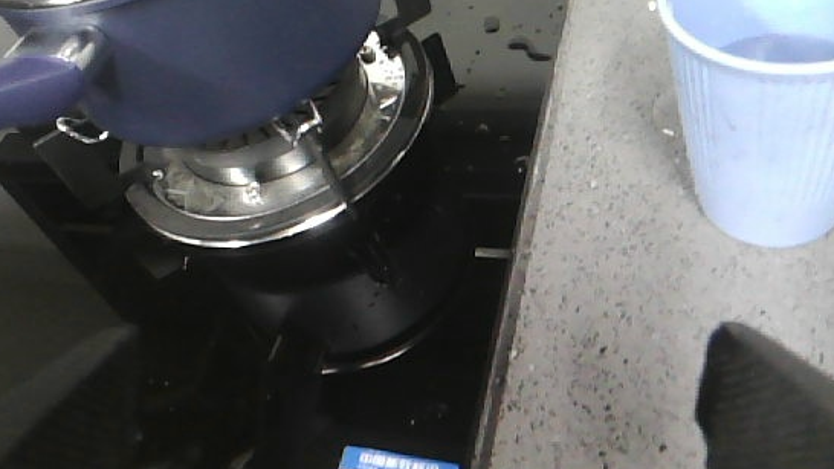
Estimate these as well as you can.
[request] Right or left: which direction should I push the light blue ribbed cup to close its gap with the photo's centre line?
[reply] Left.
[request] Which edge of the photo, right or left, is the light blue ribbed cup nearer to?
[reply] Right.
